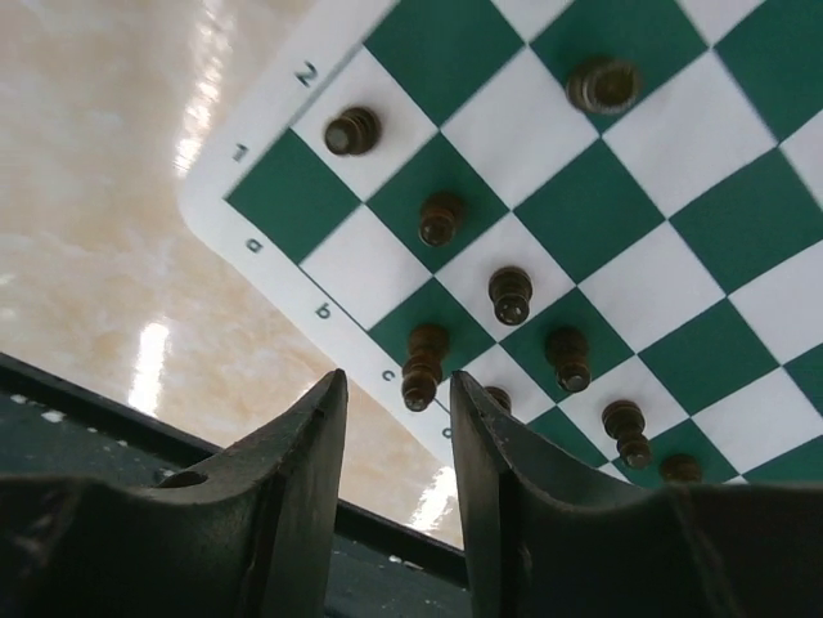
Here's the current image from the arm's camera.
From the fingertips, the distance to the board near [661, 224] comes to 10.5cm.
